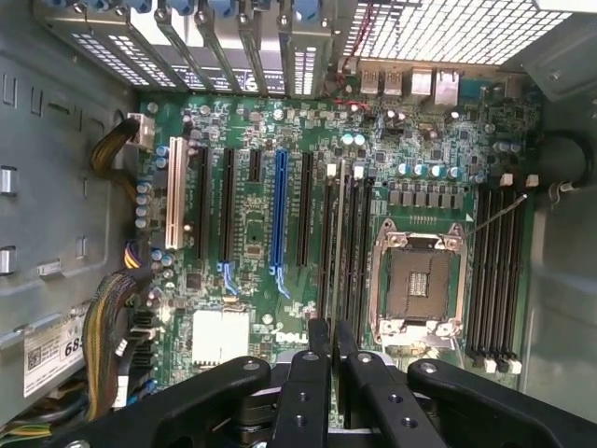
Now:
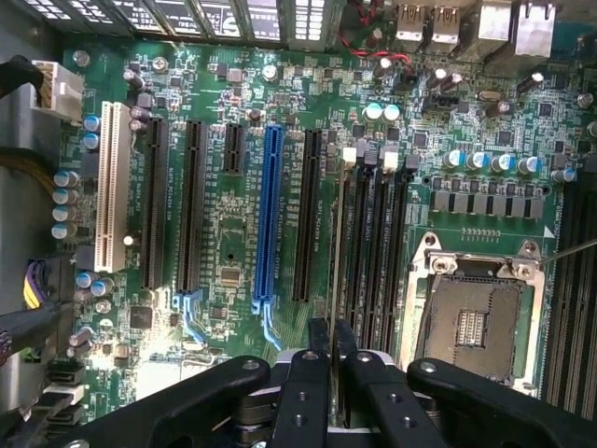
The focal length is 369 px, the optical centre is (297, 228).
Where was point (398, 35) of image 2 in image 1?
[362, 90]
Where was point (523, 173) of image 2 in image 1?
[450, 177]
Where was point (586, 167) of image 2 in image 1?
[492, 173]
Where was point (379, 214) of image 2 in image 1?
[353, 207]
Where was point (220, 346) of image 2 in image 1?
[247, 299]
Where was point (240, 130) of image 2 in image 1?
[259, 153]
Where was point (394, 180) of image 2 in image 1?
[363, 184]
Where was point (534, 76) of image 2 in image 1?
[452, 114]
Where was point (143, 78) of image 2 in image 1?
[193, 120]
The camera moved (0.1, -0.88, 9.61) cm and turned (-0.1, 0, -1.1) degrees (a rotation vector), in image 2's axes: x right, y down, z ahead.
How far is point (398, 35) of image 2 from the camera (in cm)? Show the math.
Match in image 1: (362, 90)
Lens distortion: small
Corrected for the turn = (362, 90) rotated by (0.1, 0, 1.1) degrees = (365, 91)
Shift in y = 91 - 35 = 56 px
Pixels from centre = 91 - 228 = -137 px
Depth = (focal length * move down - pixels from centre * move ahead) / shift = (369 * (-0.88) - (-137) * 9.61) / 56 = (-324.72 - (-1316.57)) / 56 = 991.85 / 56 = 17.7 cm
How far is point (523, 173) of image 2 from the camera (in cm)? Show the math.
Match in image 1: (450, 177)
Lens distortion: small
Corrected for the turn = (450, 177) rotated by (0.1, 0, 1.1) degrees = (451, 179)
Shift in x = 451 - 523 = -72 px
Pixels from centre = 451 - 297 = 154 px
Depth = (focal length * move right - pixels from centre * move ahead) / shift = (369 * 0.1 - 154 * 9.61) / (-72) = (36.9 - 1479.94) / (-72) = -1443.04 / (-72) = 20.0 cm
